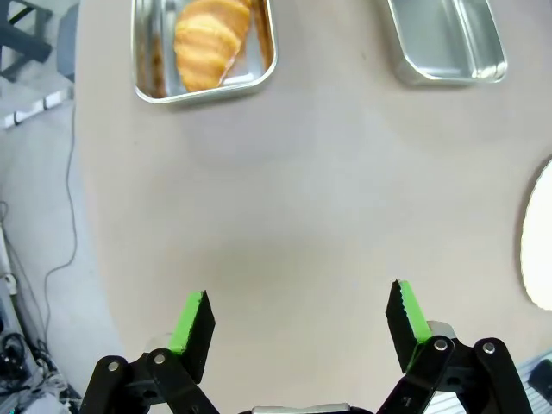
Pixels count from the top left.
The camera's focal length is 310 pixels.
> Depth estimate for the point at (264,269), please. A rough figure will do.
Its depth is about 12 inches.
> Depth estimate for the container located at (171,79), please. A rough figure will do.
Its depth is about 11 inches.
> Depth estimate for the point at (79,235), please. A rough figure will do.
Its depth is about 48 inches.
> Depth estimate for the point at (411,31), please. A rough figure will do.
Its depth is about 11 inches.
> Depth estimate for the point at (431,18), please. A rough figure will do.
Its depth is about 11 inches.
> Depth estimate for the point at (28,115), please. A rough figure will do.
Its depth is about 45 inches.
